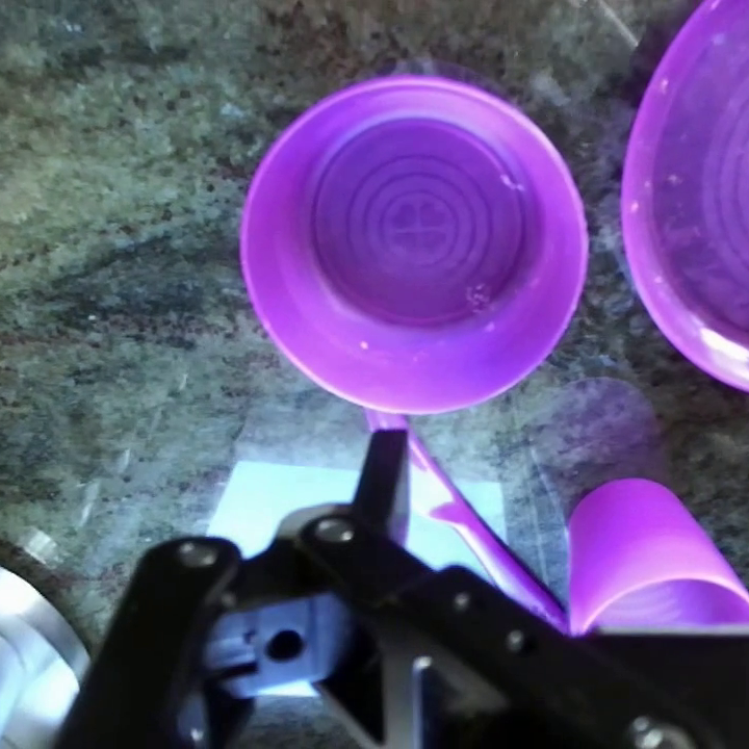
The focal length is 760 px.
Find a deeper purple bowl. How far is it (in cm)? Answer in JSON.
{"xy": [414, 230], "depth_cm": 30.3}
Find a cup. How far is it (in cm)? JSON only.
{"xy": [654, 580], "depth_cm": 28.0}
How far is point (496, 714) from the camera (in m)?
0.08
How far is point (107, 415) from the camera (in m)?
0.34
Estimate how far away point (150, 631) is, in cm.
9.2
